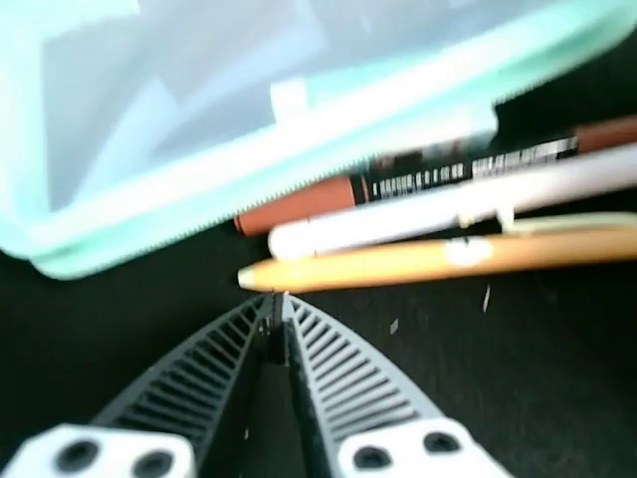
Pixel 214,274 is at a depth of 0.169 m.
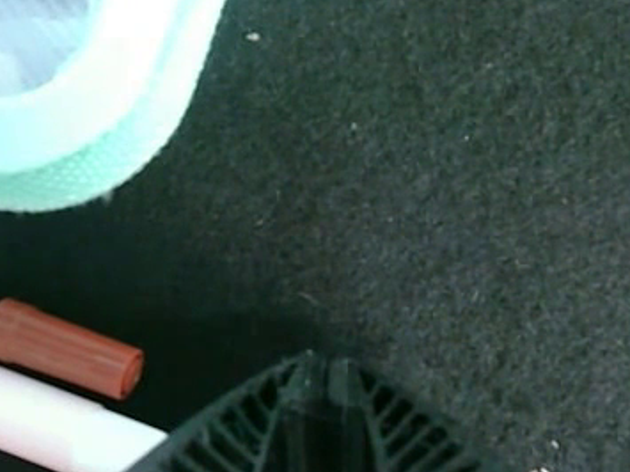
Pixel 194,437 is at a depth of 0.111 m.
